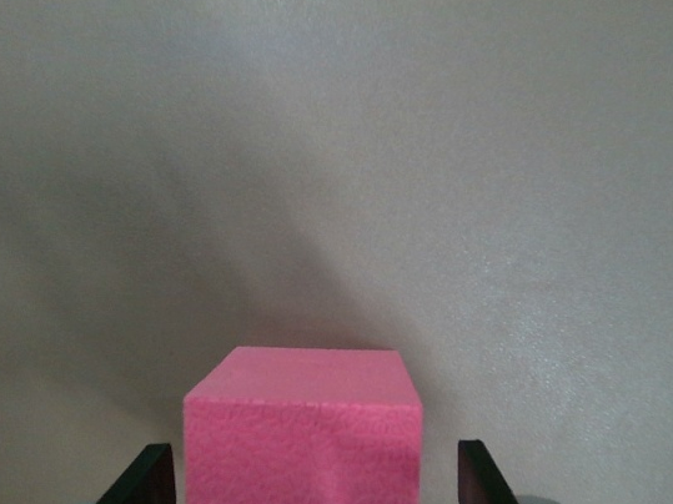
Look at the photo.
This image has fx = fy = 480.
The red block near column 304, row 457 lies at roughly 4.5 in from the camera.
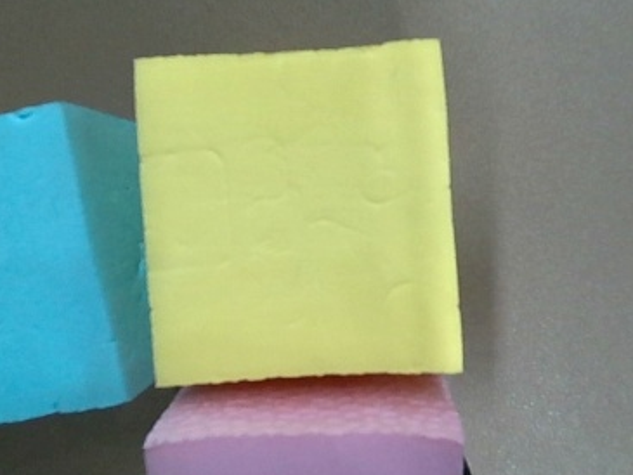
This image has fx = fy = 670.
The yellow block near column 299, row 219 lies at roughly 5.0 in from the camera.
